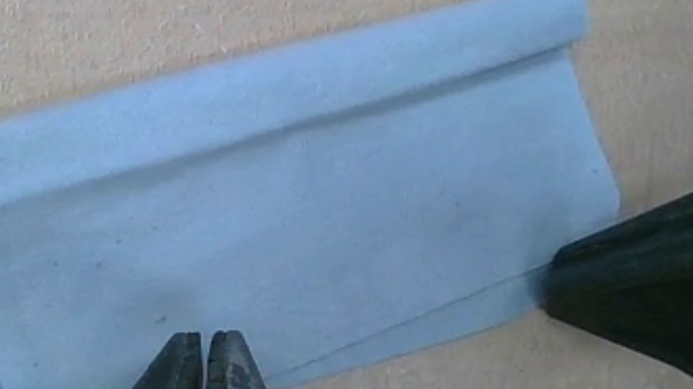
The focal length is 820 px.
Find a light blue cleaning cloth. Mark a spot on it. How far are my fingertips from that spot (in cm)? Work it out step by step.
Where the fingertips would meet: pixel (206, 351), depth ≈ 14.8 cm
Light blue cleaning cloth: pixel (354, 197), depth ≈ 16.8 cm
Forward = object depth − fingertip depth = 16.8 − 14.8 = 2.0 cm
Right of the fingertips ≈ 3.0 cm
Down from the fingertips ≈ -2.8 cm
Total distance = √(forward² + right² + down²) = √(2.0² + 3.0² + (-2.8)²) = 4.6 cm
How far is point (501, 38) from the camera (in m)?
0.174
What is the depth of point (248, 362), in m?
0.130
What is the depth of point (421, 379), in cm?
17.5
